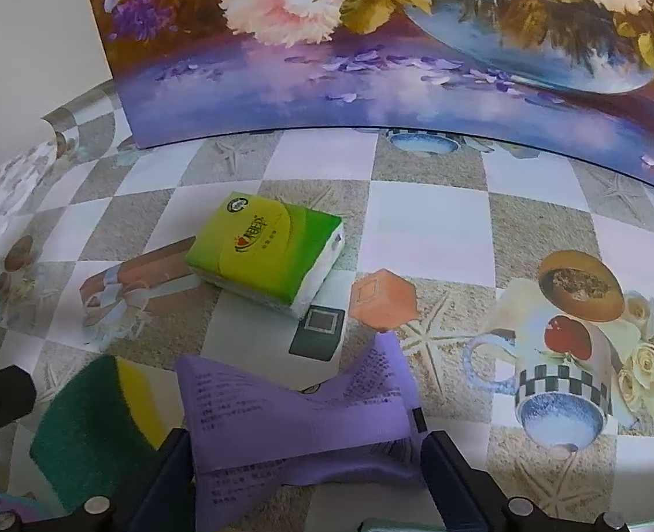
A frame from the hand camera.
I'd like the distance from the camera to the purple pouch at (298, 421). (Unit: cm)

approximately 9.4 centimetres

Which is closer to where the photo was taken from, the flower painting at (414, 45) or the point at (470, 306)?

the point at (470, 306)

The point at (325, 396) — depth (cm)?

approximately 11.7 centimetres

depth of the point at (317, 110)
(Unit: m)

approximately 0.227 metres

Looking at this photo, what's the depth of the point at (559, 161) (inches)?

approximately 7.6 inches

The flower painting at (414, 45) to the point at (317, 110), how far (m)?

approximately 0.080 metres

